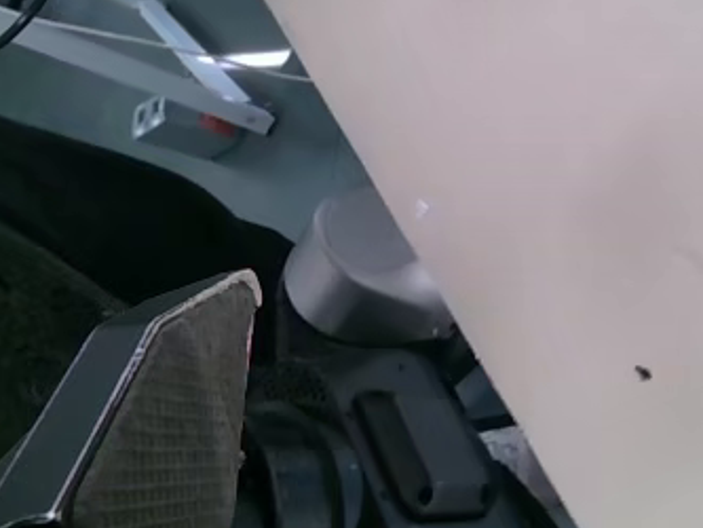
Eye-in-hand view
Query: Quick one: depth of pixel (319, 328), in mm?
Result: Roughly 353 mm
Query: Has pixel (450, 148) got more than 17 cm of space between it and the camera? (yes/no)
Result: Yes
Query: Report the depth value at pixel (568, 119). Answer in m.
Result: Roughly 0.244 m
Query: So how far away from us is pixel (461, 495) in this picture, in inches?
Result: Roughly 10.4 in
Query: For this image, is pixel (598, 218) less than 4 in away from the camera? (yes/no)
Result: No
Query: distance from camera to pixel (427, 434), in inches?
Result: Roughly 10.9 in
